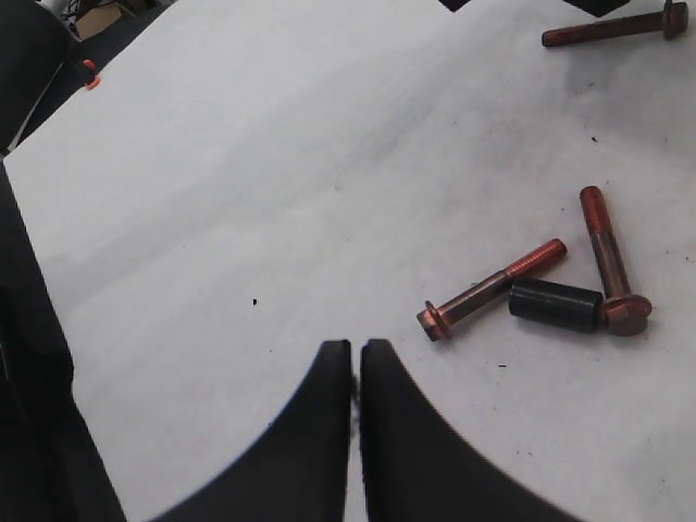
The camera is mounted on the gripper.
Prompt: Give me the depth of point (87, 76). (in inches) Format: JSON
Response: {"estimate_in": 22.3}

Prompt: Given point (52, 314) and point (574, 75), return the one closer to the camera. Format: JSON
Response: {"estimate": "point (574, 75)"}

Prompt: How much is the distance from point (574, 75) to point (589, 487)? (in inches) Format: JSON
Response: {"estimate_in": 8.1}

Prompt: Work out which of point (589, 487) and point (243, 348) is closer to the camera. Format: JSON
Response: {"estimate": "point (589, 487)"}

